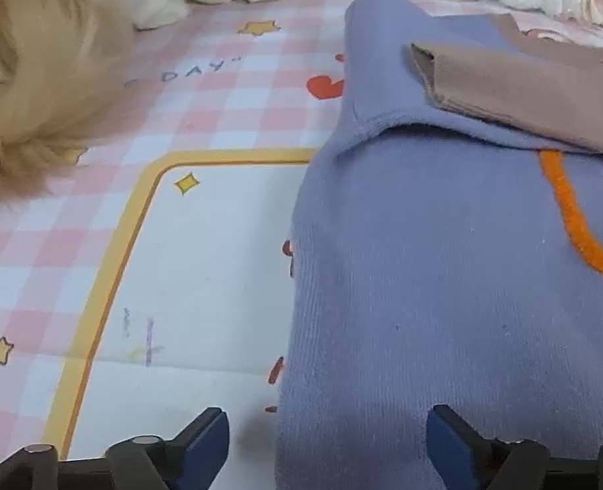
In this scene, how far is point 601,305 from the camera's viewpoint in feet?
0.611

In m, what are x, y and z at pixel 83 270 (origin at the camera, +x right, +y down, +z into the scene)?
(-0.108, 0.011, 0.229)

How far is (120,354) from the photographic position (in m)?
0.196

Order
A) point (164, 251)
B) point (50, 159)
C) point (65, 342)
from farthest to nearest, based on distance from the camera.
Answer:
point (50, 159)
point (164, 251)
point (65, 342)

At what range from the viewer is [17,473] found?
7.8cm

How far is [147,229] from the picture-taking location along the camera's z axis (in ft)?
0.801

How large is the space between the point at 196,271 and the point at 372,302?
0.267 ft

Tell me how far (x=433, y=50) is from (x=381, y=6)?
3.03 inches

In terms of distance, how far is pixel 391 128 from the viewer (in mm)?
273

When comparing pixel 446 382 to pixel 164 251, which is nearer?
pixel 446 382

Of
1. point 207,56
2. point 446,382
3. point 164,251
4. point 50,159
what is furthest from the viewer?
point 207,56

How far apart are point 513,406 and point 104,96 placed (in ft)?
1.015

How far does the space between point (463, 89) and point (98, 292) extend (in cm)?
22.0

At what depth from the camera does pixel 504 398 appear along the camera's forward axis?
162 mm

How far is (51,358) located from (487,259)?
19.7 centimetres

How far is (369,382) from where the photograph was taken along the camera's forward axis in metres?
0.172

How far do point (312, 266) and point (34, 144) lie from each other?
0.209 m

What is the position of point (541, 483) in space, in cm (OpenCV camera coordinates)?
(4.4, 4.3, 7.5)

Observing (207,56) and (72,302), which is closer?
(72,302)

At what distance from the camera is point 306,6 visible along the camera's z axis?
434 mm

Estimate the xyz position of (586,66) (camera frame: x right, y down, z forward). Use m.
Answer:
(0.225, -0.150, 0.334)

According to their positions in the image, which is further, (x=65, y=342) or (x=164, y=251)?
(x=164, y=251)

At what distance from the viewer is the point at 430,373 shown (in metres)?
0.172
